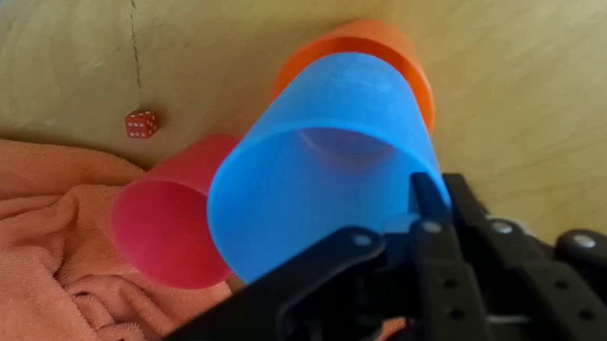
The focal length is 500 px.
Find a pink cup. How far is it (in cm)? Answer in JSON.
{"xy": [160, 233], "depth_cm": 31.0}
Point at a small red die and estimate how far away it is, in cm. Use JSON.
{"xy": [142, 123], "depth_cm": 33.1}
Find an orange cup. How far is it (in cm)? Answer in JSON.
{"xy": [367, 36], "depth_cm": 22.8}
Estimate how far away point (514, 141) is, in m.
0.316
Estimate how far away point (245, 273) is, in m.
0.171
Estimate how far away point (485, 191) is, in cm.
33.5
